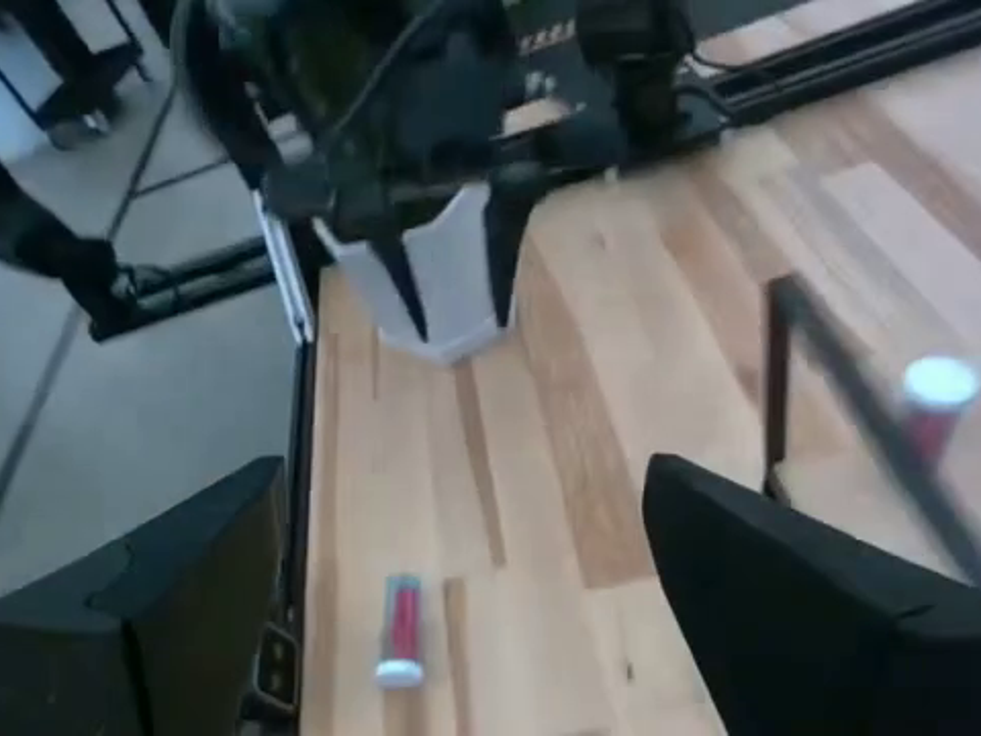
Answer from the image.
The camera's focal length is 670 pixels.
[request] If you want to line up with the white cap at 941,379, is it a left or a right move?
[reply] right
[request] depth from camera for the white cap at 941,379
(in cm)
[reply] approx. 29.4 centimeters
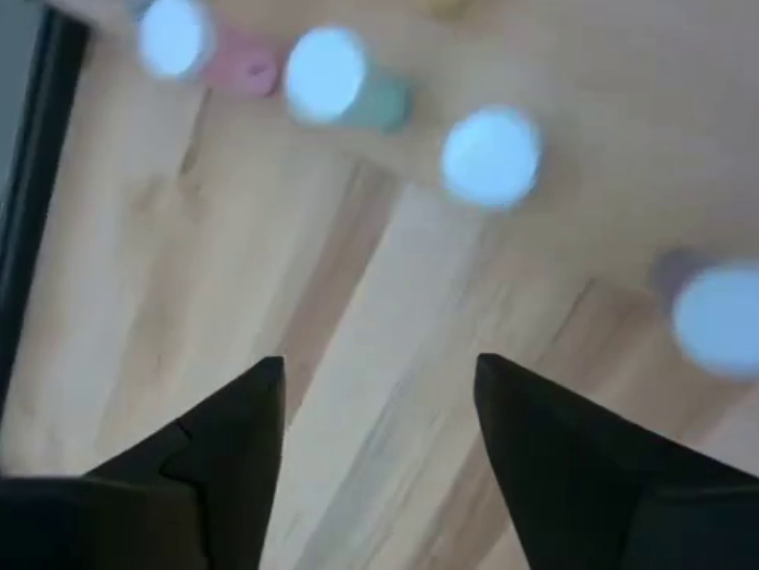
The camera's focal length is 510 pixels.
[request] If you want to line up with the white cap at 490,157, is it a left or a right move?
[reply] right
[request] depth from camera for the white cap at 490,157
(in cm)
[reply] approx. 14.2 centimeters
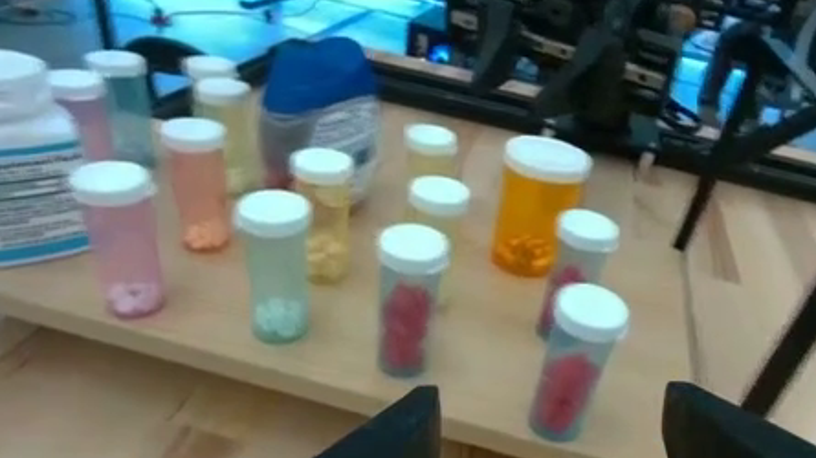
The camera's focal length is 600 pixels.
[request] If you want to line up with the small pink vial at 77,85, is it a left or a right move?
[reply] left
[request] depth from camera for the small pink vial at 77,85
(in cm)
[reply] approx. 29.1 centimeters
